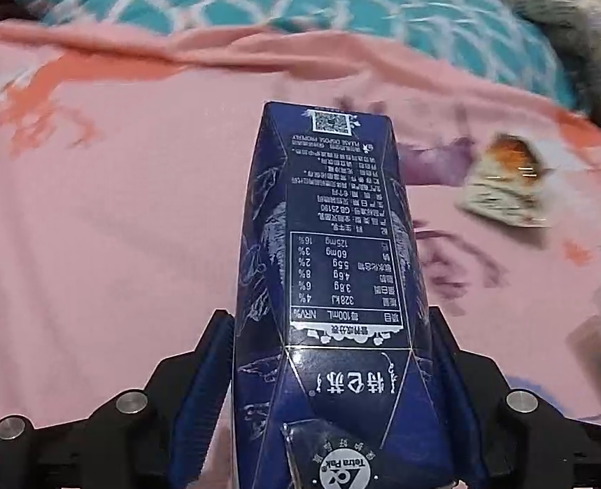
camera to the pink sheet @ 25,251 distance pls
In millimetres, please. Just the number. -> 194
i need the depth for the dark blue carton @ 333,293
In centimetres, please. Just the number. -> 10
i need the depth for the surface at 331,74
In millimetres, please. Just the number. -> 394
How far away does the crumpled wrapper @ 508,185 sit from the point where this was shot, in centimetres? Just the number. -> 33
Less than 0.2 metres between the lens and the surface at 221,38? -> No.
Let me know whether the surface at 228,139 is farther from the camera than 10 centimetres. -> Yes.
